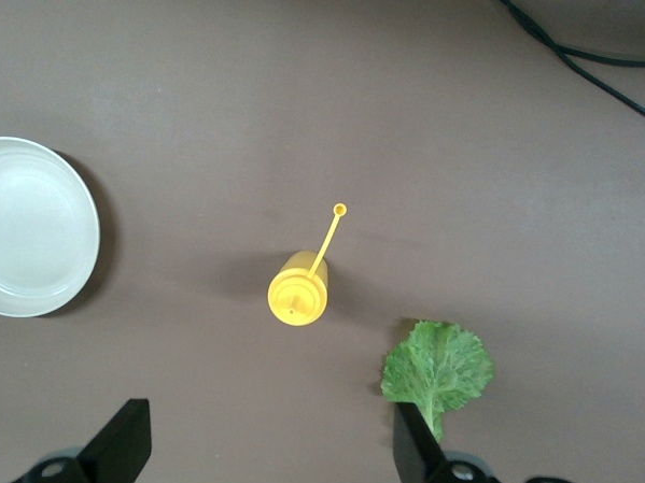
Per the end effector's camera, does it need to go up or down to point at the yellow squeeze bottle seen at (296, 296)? Going by the hand-eye camera, the hand must shift toward the yellow squeeze bottle seen at (296, 296) up.
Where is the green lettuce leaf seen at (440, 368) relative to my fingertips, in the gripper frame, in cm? In the end effector's own frame, reaching the green lettuce leaf seen at (440, 368) takes a move of 16.5 centimetres right, 9.4 centimetres down and 28.4 centimetres forward.
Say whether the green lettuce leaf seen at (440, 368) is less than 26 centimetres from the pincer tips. no
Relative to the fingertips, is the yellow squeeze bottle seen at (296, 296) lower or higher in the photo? In the photo, the yellow squeeze bottle seen at (296, 296) appears higher than the fingertips.
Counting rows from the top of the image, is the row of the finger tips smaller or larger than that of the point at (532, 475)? The row number is smaller for the finger tips.
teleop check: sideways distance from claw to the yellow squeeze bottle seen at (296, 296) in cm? To line the gripper up with the yellow squeeze bottle seen at (296, 296), it needs to move 0.7 centimetres right.
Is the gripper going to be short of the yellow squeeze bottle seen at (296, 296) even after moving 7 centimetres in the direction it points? yes
